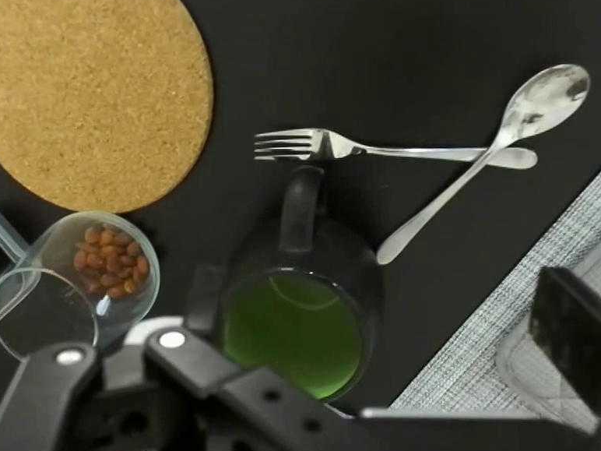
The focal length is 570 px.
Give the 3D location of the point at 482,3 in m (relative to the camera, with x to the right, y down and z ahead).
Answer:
(0.108, -0.132, 0.346)

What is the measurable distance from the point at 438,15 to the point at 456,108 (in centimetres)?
5.8

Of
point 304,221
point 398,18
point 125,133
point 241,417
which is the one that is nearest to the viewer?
point 241,417

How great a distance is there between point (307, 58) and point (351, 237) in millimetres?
119

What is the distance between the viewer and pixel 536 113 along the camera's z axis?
13.81 inches

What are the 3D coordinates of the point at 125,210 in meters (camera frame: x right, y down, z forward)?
(-0.129, -0.011, 0.414)

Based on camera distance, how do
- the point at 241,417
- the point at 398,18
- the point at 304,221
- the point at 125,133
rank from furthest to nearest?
1. the point at 125,133
2. the point at 398,18
3. the point at 304,221
4. the point at 241,417

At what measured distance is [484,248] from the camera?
0.397 meters

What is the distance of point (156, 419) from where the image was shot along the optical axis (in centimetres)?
11.4

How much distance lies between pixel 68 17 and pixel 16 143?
0.335 ft

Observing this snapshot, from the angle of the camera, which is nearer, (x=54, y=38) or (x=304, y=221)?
(x=304, y=221)

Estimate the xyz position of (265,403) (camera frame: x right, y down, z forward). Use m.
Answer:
(-0.006, 0.028, 0.090)

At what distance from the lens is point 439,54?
0.358 m

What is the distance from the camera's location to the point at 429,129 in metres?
0.374

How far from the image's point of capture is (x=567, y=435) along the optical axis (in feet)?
0.312

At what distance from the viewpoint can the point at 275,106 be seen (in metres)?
0.382

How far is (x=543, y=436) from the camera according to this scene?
9.4 centimetres

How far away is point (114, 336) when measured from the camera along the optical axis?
0.372 metres

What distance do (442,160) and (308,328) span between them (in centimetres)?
14.1

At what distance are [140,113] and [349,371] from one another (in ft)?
0.723

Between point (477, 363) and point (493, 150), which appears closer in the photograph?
point (493, 150)

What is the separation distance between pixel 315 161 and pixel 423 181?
73 millimetres

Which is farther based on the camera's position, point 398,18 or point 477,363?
point 477,363
